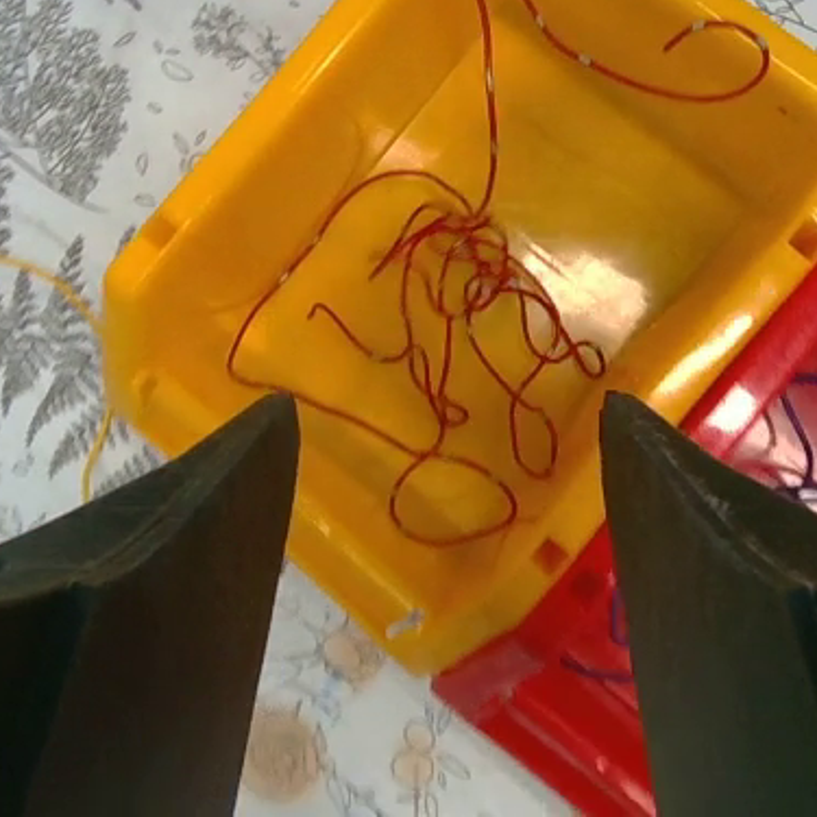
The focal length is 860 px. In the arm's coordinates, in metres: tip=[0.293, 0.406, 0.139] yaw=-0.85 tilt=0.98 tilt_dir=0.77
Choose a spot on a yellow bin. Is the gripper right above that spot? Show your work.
Yellow bin: at (665, 218)
Going straight down, the gripper lands at: (483, 404)
Error right in the image ≈ 0.056 m
Error up in the image ≈ 0.056 m
Image right, in the arm's axes = (cos(yaw), sin(yaw)) = (cos(-0.85), sin(-0.85)) = (0.660, -0.751)
Image up, in the arm's axes = (-sin(yaw), cos(yaw)) = (0.751, 0.660)
Move = error right × image right + error up × image up = 0.056 × (0.660, -0.751) + 0.056 × (0.751, 0.660) = (0.079, -0.005) m
New position = tip + move = (0.293, 0.406) + (0.079, -0.005) = (0.372, 0.401) m
Length of the move = √(0.079² + (-0.005)²) = 0.079 m
Lined up (within 0.02 m)? 0.079 ≥ 0.02, so no
